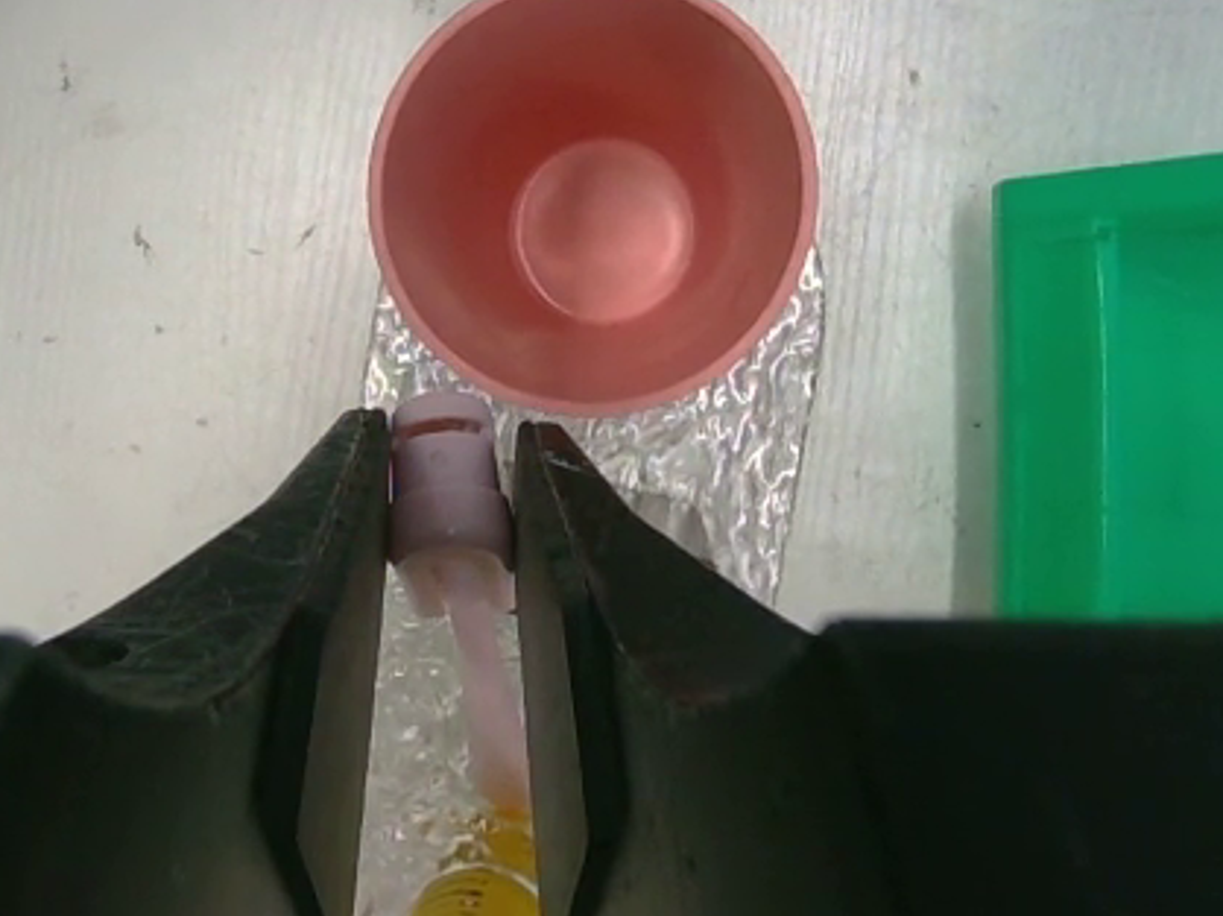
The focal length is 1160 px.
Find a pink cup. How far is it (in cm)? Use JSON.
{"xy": [595, 191], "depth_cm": 30.4}
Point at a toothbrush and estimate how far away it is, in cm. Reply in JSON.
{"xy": [449, 501], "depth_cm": 13.4}
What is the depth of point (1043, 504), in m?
0.258
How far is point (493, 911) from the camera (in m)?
0.235
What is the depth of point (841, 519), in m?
0.299
